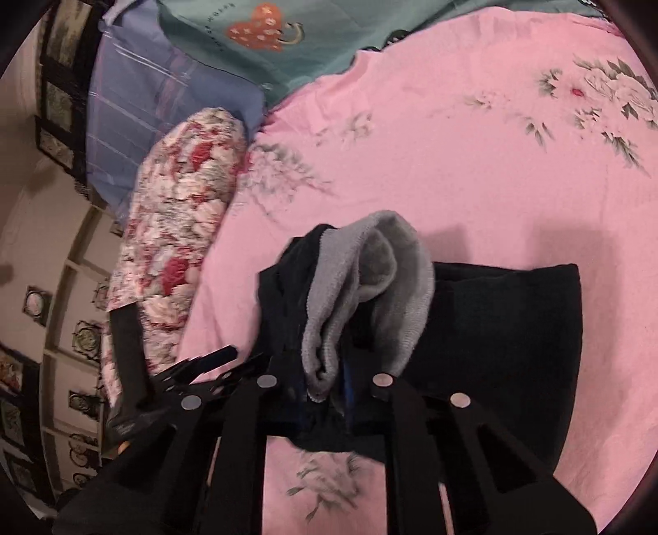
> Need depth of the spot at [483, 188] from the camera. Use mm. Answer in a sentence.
The spot at [483, 188] sits 183 millimetres from the camera.
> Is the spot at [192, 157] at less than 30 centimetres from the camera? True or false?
false
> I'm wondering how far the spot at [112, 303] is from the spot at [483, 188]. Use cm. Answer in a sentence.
Measured point to point, the spot at [483, 188] and the spot at [112, 303] are 80.3 centimetres apart.
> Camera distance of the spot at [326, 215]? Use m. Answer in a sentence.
In camera coordinates, the spot at [326, 215] has a depth of 0.302 metres.
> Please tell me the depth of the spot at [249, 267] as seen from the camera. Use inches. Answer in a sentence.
The spot at [249, 267] lies at roughly 14.8 inches from the camera.
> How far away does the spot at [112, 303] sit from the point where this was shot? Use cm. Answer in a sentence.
The spot at [112, 303] is at a depth of 50.1 centimetres.
